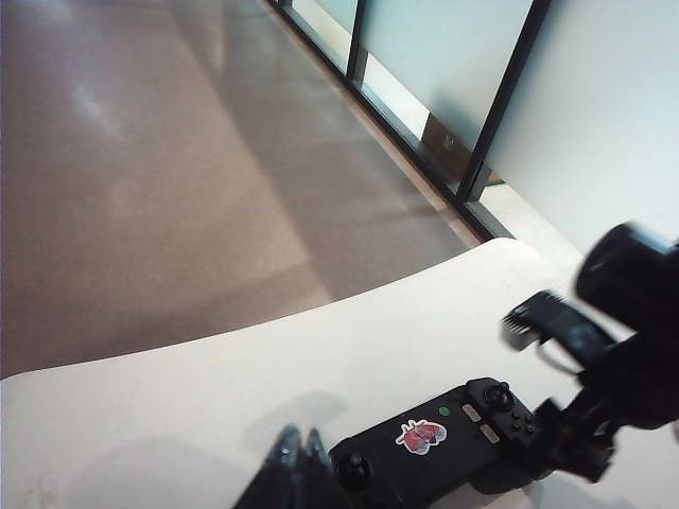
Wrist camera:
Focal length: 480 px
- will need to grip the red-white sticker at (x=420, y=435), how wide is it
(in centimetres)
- 3.7 cm
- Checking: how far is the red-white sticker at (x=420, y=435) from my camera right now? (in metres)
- 0.456 m
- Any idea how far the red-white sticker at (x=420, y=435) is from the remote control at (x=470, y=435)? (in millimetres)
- 49 mm
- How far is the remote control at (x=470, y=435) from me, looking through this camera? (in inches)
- 18.2 in
